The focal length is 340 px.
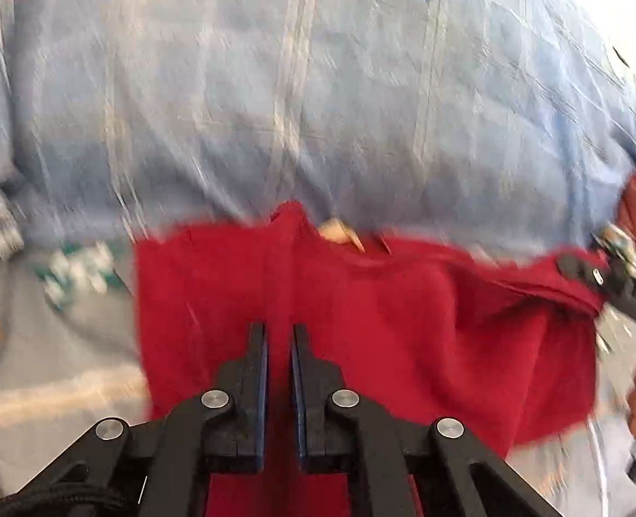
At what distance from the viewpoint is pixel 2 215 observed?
7.50 inches

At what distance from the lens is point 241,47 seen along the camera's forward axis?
0.235m

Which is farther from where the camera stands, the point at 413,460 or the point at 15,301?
the point at 15,301

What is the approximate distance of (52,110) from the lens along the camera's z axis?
196 mm

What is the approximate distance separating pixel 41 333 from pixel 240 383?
19.8 centimetres

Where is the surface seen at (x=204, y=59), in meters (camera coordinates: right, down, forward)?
(-0.087, -0.160, 0.229)

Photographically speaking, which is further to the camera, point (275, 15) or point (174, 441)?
point (275, 15)

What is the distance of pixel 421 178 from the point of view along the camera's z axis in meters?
0.346

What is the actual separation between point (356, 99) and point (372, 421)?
279 millimetres

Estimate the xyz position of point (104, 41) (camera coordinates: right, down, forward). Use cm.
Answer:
(-16.4, -17.5, 19.0)

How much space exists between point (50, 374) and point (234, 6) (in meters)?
0.312

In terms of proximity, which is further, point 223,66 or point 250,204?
point 250,204

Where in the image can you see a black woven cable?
[21, 505]

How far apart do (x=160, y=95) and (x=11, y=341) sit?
225mm

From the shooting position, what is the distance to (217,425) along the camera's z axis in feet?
0.244

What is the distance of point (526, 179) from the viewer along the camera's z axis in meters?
0.398

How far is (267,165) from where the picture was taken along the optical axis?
28.5 centimetres

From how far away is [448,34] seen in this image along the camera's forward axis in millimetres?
286
